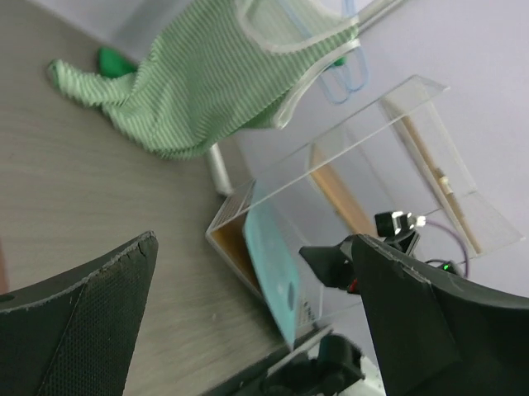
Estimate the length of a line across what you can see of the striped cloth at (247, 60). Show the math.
True size ≈ 44.0 cm
Edge pixels: (101, 109), (356, 24)
Size in pixels = √((356 - 101)² + (109 - 24)²) = 269 px
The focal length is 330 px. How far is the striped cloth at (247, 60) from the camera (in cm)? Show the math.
Depth = focal length · true size / size in pixels = 330 · 44.0 / 269 = 54.0 cm
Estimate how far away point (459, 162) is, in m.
0.74
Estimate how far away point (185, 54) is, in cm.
60.8
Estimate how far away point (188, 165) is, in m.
0.72
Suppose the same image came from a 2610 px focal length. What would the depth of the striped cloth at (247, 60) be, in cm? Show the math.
Depth = focal length · true size / size in pixels = 2610 · 44.0 / 269 = 426.9 cm
